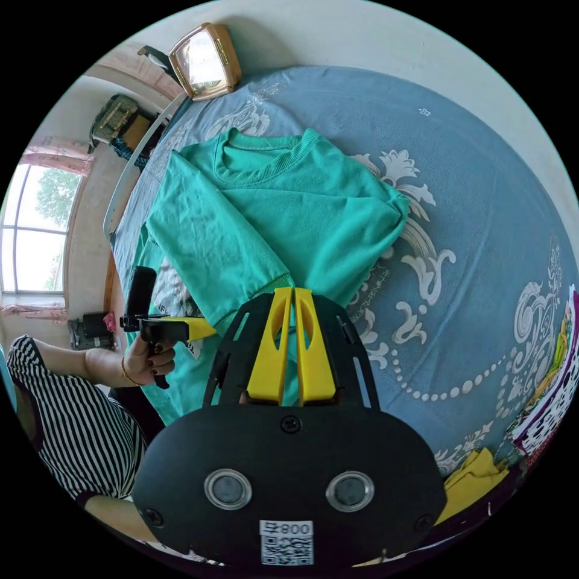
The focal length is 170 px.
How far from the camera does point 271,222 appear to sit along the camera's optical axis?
0.238 m

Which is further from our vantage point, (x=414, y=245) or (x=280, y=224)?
(x=280, y=224)

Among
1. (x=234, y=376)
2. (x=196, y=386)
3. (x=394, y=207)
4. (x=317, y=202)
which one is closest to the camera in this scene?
(x=234, y=376)

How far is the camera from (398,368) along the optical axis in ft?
0.596

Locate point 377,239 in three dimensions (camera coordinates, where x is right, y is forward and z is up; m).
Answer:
(0.096, 0.171, 0.061)

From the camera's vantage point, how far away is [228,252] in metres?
0.259

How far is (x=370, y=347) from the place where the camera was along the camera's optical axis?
0.197 m

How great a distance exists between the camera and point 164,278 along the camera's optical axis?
0.356 metres

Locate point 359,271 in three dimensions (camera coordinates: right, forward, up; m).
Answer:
(0.078, 0.186, 0.025)

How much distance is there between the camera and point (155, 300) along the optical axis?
1.208ft

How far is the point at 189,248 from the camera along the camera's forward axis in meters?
0.296

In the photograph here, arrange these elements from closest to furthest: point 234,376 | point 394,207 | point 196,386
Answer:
point 234,376 → point 394,207 → point 196,386

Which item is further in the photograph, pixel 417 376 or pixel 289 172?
pixel 289 172

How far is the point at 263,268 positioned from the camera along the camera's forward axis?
22.4 cm

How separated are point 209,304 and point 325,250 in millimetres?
205

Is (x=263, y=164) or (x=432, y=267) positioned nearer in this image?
(x=432, y=267)

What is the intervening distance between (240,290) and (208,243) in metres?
0.120

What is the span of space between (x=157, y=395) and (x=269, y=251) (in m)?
0.545

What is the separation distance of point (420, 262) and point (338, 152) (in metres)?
0.185

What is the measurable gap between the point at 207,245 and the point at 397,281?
12.24 inches

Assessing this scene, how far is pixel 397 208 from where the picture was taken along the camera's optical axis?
0.163 meters

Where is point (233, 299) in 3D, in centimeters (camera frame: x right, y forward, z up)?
(-9.1, 24.9, -1.0)

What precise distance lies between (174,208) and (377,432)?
496mm
